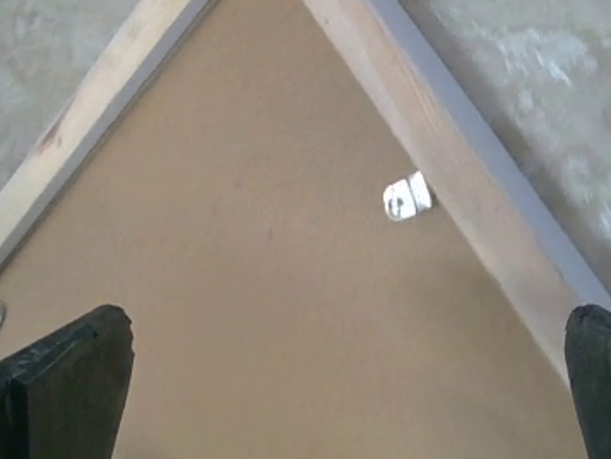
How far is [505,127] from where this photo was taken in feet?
0.63

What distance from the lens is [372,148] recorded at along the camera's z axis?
21.6cm

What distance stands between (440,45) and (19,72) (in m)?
0.19

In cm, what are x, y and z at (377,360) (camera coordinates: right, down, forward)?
(2.2, 3.9, 22.1)

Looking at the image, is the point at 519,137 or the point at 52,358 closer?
the point at 52,358

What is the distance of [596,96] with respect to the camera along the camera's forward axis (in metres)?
0.18

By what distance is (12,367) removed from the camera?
11.1 cm

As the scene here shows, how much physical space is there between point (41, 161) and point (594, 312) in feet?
0.76

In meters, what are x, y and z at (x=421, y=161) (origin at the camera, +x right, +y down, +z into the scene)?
(0.032, -0.019, 0.204)

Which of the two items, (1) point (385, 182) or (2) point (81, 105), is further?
(2) point (81, 105)

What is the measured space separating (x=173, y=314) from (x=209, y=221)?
0.04 m

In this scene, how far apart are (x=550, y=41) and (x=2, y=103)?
0.23 metres

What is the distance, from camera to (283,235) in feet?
0.78

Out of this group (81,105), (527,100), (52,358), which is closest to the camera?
(52,358)

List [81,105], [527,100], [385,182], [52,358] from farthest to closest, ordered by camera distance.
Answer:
[81,105] > [385,182] > [527,100] > [52,358]

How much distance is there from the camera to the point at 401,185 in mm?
211

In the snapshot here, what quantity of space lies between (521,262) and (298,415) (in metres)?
0.10

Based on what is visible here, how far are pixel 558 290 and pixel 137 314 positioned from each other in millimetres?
160

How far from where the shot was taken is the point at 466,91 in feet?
0.65

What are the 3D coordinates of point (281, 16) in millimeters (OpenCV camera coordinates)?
(-7, -65, 231)

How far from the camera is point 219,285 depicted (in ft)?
0.84

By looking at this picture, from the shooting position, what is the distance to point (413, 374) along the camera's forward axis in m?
0.21
